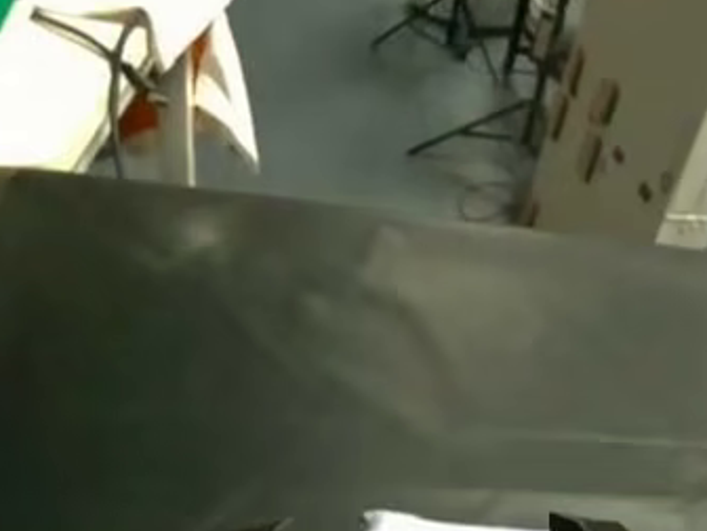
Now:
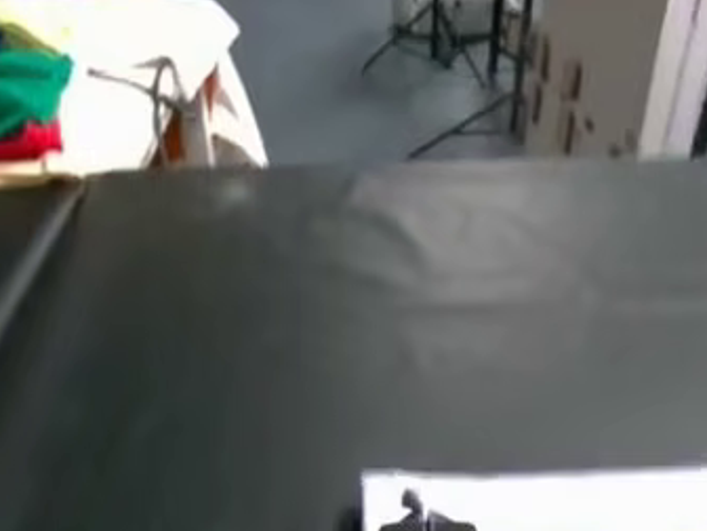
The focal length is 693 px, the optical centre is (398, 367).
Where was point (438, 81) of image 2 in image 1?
[451, 72]
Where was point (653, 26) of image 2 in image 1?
out of view
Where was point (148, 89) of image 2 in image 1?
[108, 52]
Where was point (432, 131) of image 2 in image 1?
[438, 128]
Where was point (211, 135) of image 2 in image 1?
[192, 109]
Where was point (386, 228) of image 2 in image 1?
[413, 326]
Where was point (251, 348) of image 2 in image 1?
out of view
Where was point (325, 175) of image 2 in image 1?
[332, 222]
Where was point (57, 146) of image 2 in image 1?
out of view
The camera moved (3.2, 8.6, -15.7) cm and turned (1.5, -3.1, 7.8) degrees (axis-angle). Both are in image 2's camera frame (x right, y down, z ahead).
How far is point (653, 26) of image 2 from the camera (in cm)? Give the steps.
In image 1: out of view, so can't triangulate
Depth by eye ≈ 121.1 cm
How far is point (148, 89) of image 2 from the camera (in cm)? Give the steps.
In image 1: (108, 52)
Lens distortion: small
Without the rotation = (108, 52) rotated by (-1.5, 3.1, -7.8) degrees = (117, 118)
Disparity in x = 117 − 148 = -31 px
Pixels from centre = 117 − 398 = -281 px
Depth = (focal length × move right − pixels from centre × move ahead) / disparity = (693 × 3.2 − (-281) × (-15.7)) / (-31) = (2217.6 − 4411.7) / (-31) = -2194.1 / (-31) = 70.8 cm
